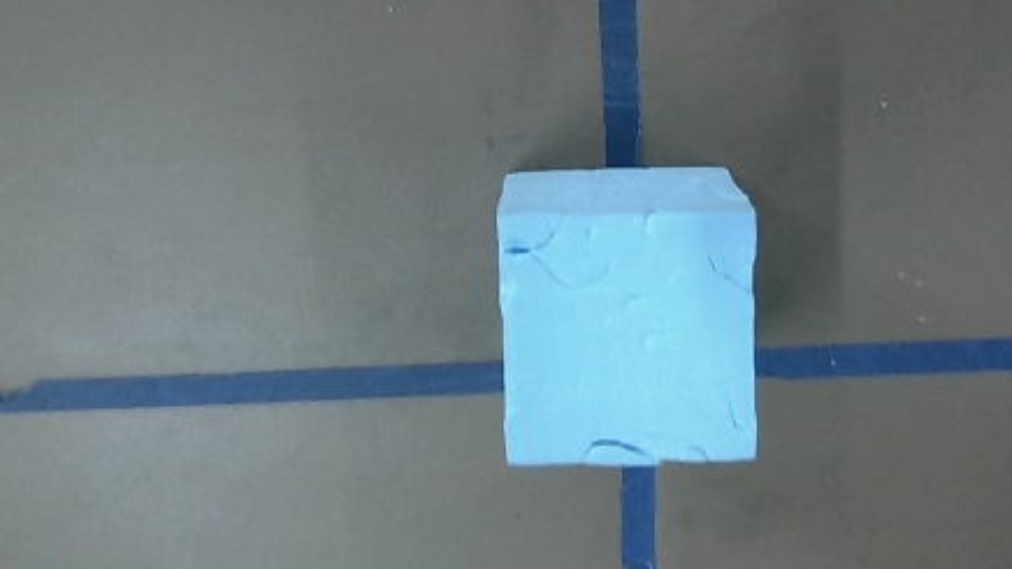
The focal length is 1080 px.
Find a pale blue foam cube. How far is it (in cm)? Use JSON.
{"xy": [625, 263], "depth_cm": 24.2}
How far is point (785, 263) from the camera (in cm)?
30.2
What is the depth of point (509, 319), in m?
0.245
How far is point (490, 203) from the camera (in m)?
0.299
